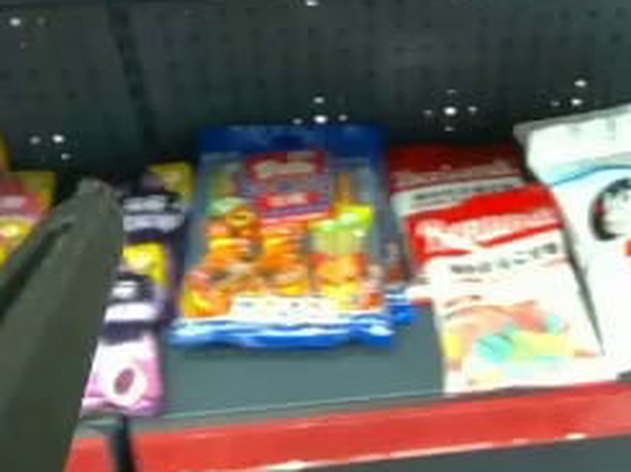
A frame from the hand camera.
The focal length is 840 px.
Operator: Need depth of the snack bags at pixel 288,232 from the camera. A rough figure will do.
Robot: 67 cm.
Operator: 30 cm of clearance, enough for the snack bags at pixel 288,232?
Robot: Yes.
